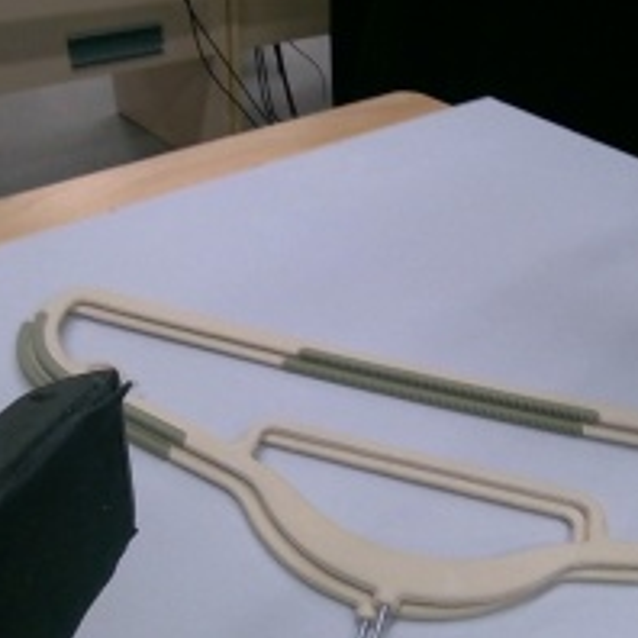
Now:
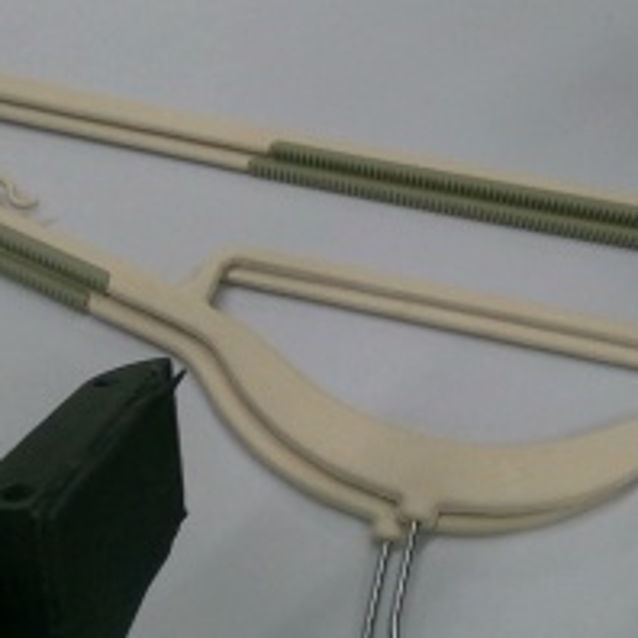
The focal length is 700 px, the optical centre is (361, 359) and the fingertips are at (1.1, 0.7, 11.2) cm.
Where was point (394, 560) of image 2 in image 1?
[369, 632]
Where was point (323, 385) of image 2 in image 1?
[327, 514]
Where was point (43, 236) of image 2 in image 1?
[140, 405]
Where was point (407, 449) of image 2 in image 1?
[381, 557]
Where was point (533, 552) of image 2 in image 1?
[467, 633]
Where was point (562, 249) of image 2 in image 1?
[500, 430]
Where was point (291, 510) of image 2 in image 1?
[301, 598]
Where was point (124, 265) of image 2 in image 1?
[195, 428]
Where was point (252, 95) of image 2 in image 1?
[287, 314]
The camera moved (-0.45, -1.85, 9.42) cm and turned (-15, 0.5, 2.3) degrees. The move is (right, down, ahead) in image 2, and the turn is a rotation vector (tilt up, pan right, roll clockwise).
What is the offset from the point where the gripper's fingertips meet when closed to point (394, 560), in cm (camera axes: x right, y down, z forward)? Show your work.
Match in image 1: (369, 632)
Lens distortion: small
With the camera's turn undone = (369, 632) rotated by (15, -0.5, -2.3) degrees = (369, 436)
Parallax in y = 436 - 560 = -124 px
Pixels from centre = 436 - 359 = 77 px
Depth = (focal length * move down - pixels from centre * move ahead) / parallax = (700 * (-1.85) - 77 * 9.42) / (-124) = (-1295 - 725.34) / (-124) = -2020.34 / (-124) = 16.3 cm
Right of the camera = (x - centre x) * depth / focal length = (394 - 361) * 16.3 / 700 = 0.8 cm
Down from the camera = (y - centre y) * depth / focal length = (560 - 359) * 16.3 / 700 = 4.7 cm
Offset = (right, down, depth) - fingertips = (0.8, 4.7, 16.3) - (1.1, 0.7, 11.2) = (-0.3, 4.0, 5.1) cm
Would closing now pinch that exact spot? no
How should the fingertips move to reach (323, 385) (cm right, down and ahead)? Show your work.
Match in image 1: (327, 514)
Lens distortion: small
With the camera's turn undone = (327, 514) rotated by (15, -0.5, -2.3) degrees = (324, 330)
Parallax in y = 330 - 385 = -55 px
Pixels from centre = 330 - 359 = -29 px
Depth = (focal length * move down - pixels from centre * move ahead) / parallax = (700 * (-1.85) - (-29) * 9.42) / (-55) = (-1295 - (-273.18)) / (-55) = -1021.82 / (-55) = 18.6 cm
Right of the camera = (x - centre x) * depth / focal length = (323 - 361) * 18.6 / 700 = -1.0 cm
Down from the camera = (y - centre y) * depth / focal length = (385 - 359) * 18.6 / 700 = 0.7 cm
Offset = (right, down, depth) - fingertips = (-1.0, 0.7, 18.6) - (1.1, 0.7, 11.2) = (-2.1, 0.0, 7.4) cm
Would closing now pinch that exact spot? no
